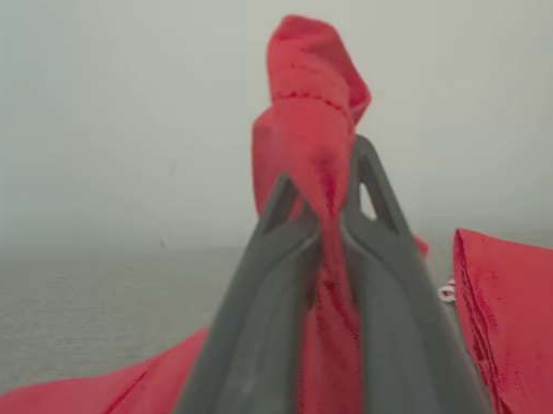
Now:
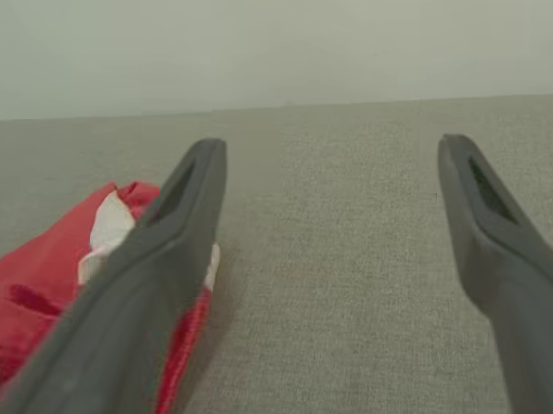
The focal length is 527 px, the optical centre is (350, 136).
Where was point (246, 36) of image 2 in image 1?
[9, 163]
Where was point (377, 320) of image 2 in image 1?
out of view
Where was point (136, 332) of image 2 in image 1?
on the gripper
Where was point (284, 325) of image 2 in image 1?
out of view
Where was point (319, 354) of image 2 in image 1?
out of view
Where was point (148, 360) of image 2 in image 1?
on the gripper
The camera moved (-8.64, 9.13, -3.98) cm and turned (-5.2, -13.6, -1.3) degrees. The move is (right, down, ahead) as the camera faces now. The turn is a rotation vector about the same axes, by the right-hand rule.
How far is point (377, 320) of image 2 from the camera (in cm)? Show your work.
In image 1: out of view, so can't triangulate
Estimated depth ~ 24.2 cm
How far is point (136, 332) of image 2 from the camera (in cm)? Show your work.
In image 1: it moves with the camera, so can't triangulate
Estimated depth ~ 6.9 cm
